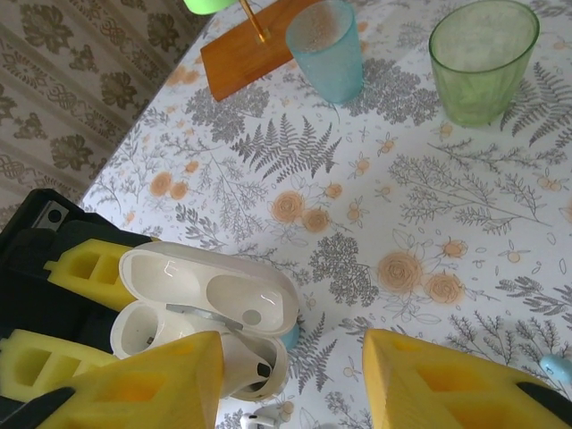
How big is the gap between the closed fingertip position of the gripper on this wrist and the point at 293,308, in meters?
0.014

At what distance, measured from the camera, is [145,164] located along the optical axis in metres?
0.550

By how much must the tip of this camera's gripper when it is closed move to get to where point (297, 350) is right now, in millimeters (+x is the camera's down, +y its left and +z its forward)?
(100, -7, 251)

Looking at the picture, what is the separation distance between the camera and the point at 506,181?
0.330 metres

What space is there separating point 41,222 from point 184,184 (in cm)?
34.9

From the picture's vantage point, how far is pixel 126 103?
661 mm

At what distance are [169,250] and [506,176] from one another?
33.6 centimetres

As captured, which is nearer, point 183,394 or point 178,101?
point 183,394

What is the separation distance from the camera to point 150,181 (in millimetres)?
529

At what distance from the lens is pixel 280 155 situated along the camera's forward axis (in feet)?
1.477

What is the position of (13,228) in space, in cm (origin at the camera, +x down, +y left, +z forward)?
(0.6, 11.7, 14.7)

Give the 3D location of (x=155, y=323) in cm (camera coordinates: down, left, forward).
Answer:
(3.8, 4.6, 12.1)

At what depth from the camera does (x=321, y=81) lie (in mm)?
404

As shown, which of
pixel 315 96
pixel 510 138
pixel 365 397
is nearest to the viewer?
pixel 365 397

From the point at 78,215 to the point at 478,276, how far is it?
1.017 feet

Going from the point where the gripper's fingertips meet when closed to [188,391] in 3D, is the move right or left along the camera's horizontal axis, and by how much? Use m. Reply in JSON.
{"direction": "left", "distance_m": 0.020}

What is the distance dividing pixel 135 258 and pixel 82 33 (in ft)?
2.036

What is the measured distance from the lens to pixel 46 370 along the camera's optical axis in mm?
111

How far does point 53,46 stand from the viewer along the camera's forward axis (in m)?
0.540

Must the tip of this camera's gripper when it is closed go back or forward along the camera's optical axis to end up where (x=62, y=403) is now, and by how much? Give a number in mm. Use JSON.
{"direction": "back", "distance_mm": 35}

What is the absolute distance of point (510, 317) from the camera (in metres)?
0.287

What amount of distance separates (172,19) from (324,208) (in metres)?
0.532

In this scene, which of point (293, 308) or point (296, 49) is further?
point (296, 49)

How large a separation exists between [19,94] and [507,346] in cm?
70.4

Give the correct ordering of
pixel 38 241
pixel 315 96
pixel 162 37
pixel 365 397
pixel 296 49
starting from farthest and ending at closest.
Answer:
pixel 162 37
pixel 315 96
pixel 296 49
pixel 365 397
pixel 38 241

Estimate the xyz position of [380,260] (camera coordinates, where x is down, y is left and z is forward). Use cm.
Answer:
(4.6, -9.1, 34.8)

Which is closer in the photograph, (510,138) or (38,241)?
(38,241)
